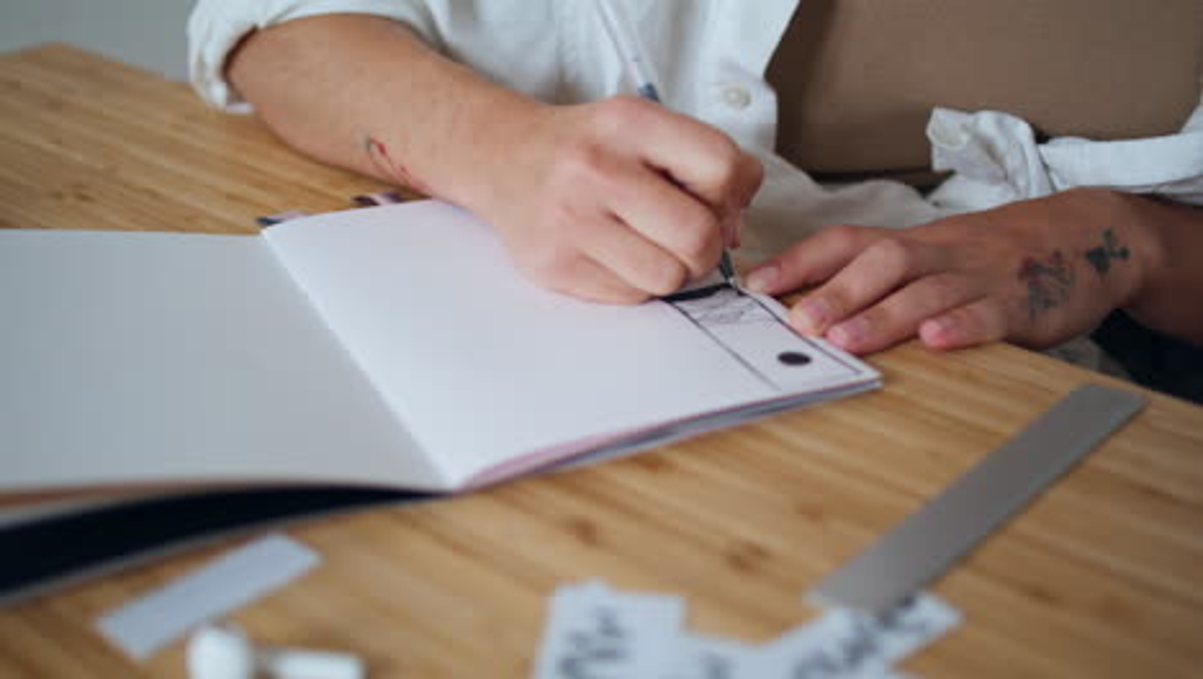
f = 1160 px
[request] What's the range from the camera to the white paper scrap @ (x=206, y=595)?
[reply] about 30.1 centimetres
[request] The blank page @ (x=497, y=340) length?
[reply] about 20.2 centimetres
